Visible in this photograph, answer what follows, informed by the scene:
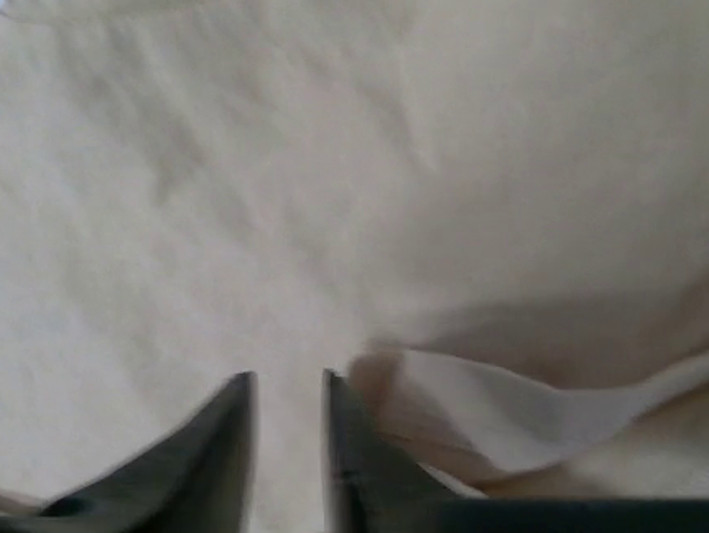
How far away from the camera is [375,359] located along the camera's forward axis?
0.610 feet

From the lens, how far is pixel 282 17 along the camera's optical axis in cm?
17.9

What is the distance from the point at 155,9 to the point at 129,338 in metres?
0.108

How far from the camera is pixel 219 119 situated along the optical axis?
193 millimetres

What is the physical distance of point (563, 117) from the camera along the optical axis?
0.155 metres

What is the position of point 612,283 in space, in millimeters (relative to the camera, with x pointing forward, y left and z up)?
(157, -61, -4)

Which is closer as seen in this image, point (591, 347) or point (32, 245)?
point (591, 347)

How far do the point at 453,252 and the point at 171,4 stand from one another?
111mm

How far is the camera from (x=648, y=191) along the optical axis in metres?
0.151

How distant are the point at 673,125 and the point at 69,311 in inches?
7.91

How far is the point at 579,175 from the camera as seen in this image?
0.156m

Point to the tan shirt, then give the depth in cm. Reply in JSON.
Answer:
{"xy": [267, 163], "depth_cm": 18.9}

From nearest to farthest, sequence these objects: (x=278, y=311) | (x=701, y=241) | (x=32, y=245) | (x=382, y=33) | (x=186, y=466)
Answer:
(x=186, y=466), (x=701, y=241), (x=382, y=33), (x=278, y=311), (x=32, y=245)

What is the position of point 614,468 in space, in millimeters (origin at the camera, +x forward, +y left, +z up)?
(164, -65, -51)

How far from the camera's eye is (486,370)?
0.562 feet

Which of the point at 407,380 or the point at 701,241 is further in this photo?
the point at 407,380

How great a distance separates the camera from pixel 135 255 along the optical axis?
21.5 centimetres

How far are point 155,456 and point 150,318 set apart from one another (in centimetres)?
13.3
